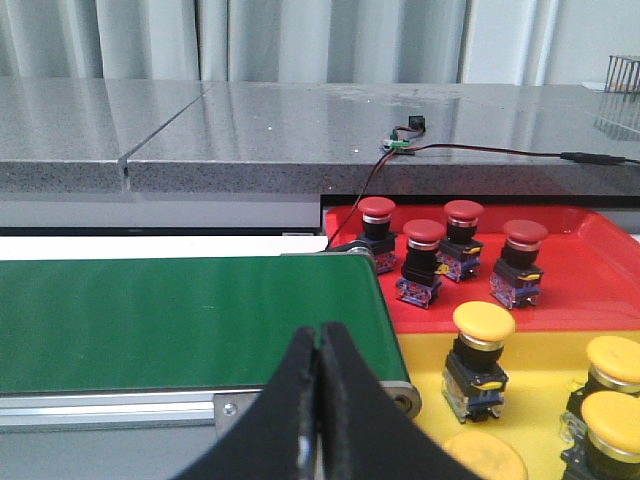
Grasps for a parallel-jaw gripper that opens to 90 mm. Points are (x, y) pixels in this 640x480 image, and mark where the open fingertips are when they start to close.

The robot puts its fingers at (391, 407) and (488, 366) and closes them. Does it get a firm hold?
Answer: No

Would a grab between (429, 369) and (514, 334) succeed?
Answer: Yes

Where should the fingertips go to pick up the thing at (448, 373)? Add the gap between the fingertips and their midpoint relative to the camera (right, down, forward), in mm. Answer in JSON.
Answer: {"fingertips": [[432, 344], [527, 367]], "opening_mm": 60, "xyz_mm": [107, 84, 328]}

